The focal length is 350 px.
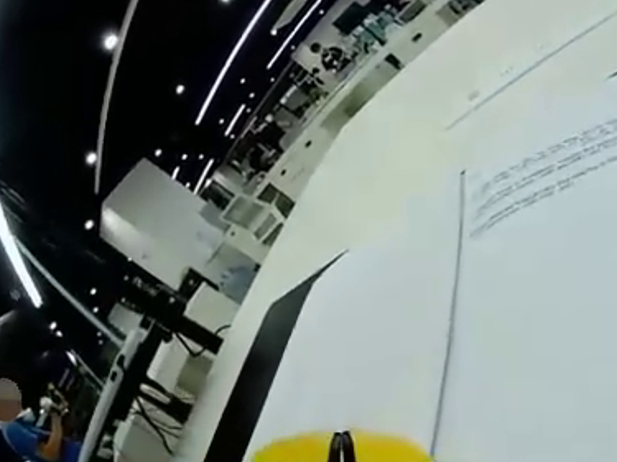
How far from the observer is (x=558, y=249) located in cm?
10.1

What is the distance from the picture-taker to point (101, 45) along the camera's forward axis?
8.206 ft

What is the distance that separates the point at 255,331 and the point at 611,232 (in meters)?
0.39

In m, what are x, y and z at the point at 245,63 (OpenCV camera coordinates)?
(-1.071, -2.844, 5.315)

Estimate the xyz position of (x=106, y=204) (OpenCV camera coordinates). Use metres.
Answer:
(-2.769, -0.450, 4.197)

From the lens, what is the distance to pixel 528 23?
289mm

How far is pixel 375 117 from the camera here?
2.142ft

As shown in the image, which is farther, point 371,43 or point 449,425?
point 371,43

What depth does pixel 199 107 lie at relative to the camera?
524.8 cm

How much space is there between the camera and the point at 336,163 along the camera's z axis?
2.209ft

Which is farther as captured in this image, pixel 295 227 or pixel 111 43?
pixel 111 43

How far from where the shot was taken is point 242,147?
17.121 ft

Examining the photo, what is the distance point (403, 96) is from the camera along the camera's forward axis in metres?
0.57

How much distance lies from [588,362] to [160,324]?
577 mm

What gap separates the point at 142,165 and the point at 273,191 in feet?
8.80

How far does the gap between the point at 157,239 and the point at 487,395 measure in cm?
457.7

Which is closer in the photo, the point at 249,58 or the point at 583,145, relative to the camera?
the point at 583,145

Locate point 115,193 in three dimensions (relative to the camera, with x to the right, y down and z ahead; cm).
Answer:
(-270.8, -61.6, 436.7)

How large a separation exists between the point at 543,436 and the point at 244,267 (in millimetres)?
4208

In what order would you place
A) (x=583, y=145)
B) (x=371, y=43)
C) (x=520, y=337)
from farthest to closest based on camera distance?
(x=371, y=43) > (x=583, y=145) > (x=520, y=337)

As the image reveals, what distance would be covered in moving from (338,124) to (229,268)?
2352 millimetres

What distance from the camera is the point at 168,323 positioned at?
55.2 cm

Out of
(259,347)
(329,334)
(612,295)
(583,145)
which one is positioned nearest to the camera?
(612,295)
